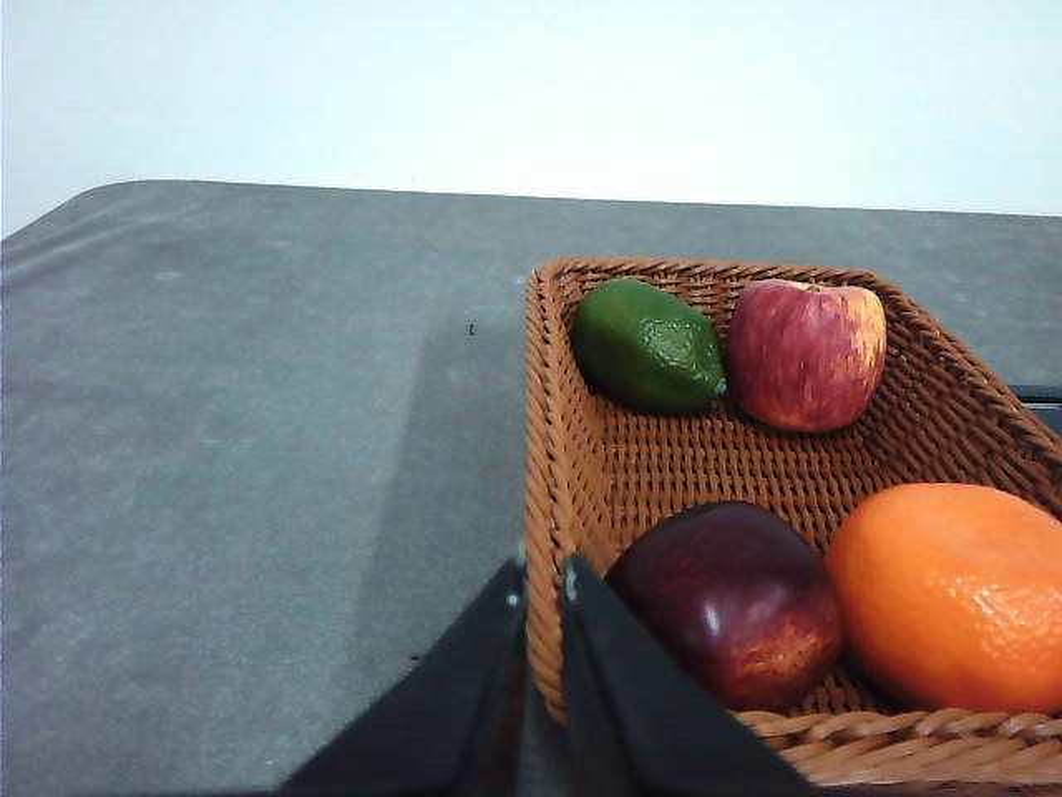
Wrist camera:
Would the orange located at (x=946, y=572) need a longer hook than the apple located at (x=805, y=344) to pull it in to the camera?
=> no
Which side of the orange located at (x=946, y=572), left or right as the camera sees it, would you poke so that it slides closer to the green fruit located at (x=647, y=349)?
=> right
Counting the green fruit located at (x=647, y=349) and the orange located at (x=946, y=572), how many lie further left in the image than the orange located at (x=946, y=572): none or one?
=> one
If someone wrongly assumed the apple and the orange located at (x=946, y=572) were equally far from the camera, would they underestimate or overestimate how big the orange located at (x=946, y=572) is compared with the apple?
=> overestimate
